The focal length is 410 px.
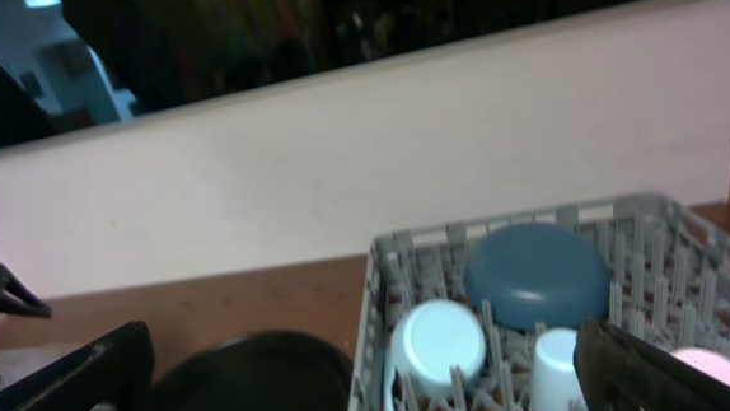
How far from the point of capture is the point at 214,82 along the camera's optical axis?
798 mm

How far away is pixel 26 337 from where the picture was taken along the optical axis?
89.6cm

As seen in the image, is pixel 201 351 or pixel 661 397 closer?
pixel 661 397

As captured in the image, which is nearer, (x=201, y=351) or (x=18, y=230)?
(x=201, y=351)

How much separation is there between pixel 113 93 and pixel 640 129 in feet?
3.31

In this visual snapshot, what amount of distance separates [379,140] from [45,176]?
29.26 inches

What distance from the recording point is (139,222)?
0.92 m

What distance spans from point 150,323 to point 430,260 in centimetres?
57.8

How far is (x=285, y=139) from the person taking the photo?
80.4 centimetres

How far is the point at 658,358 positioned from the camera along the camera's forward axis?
7.0 centimetres

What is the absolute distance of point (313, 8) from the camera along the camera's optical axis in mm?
724

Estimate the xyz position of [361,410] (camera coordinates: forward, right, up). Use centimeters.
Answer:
(44.1, -0.3, -21.9)

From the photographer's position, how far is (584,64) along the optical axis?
0.69m

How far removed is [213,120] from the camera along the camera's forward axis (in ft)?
2.64

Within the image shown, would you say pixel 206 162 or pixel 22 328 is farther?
pixel 22 328

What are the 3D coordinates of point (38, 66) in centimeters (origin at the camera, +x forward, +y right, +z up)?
(82.3, -65.8, 28.0)

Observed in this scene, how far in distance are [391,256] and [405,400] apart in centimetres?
26.6
